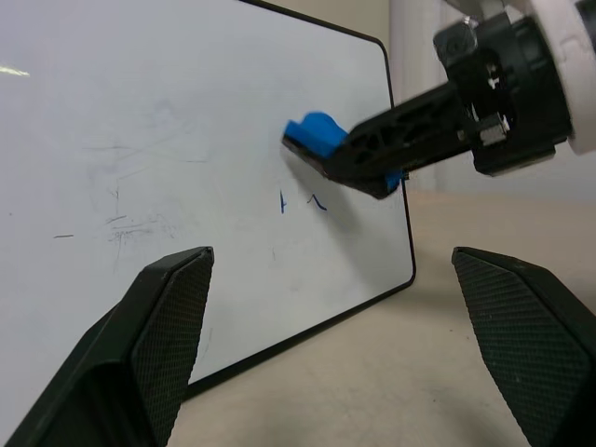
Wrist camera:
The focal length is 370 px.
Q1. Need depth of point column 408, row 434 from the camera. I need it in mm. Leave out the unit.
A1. 147

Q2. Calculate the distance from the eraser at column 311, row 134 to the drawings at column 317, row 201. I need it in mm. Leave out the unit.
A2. 44

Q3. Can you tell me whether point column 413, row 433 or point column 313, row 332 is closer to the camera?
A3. point column 413, row 433

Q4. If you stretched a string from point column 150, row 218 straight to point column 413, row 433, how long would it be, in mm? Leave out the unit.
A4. 140

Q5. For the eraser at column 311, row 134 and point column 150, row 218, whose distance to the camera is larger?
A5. eraser at column 311, row 134

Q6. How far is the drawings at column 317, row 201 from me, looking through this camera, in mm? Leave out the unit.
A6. 220

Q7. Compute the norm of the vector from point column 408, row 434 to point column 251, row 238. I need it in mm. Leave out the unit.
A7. 112

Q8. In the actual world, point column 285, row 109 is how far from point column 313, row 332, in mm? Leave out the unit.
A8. 131

